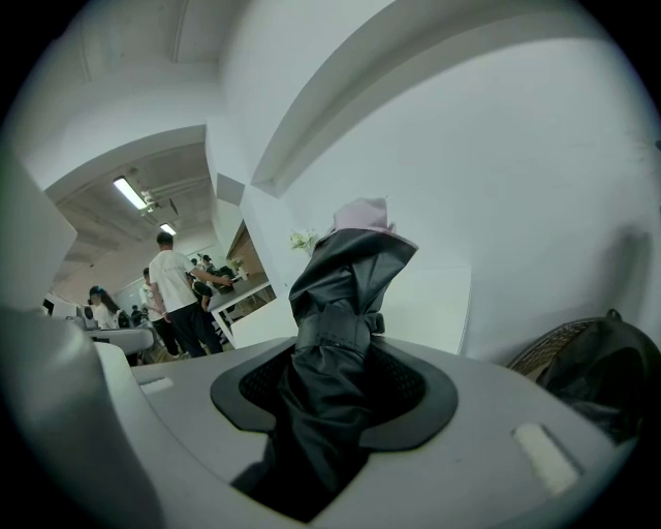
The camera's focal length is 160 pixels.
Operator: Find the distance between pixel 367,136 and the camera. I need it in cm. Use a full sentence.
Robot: Measured from the camera, pixel 367,136 is 44.1 centimetres away.
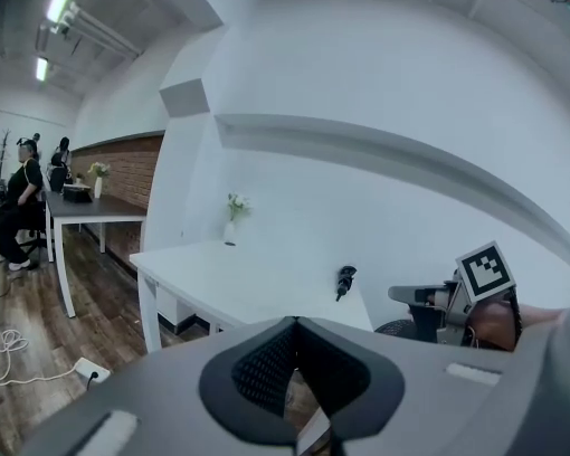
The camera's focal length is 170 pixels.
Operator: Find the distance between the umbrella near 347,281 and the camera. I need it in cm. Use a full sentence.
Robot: Measured from the camera, the umbrella near 347,281 is 63.2 centimetres away.
